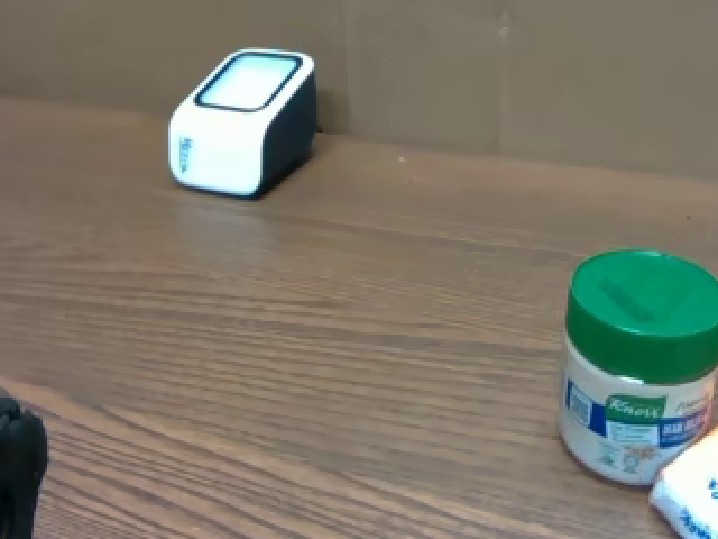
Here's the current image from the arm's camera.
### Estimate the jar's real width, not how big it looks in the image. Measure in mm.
60 mm.

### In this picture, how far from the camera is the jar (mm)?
290 mm.

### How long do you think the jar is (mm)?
101 mm.

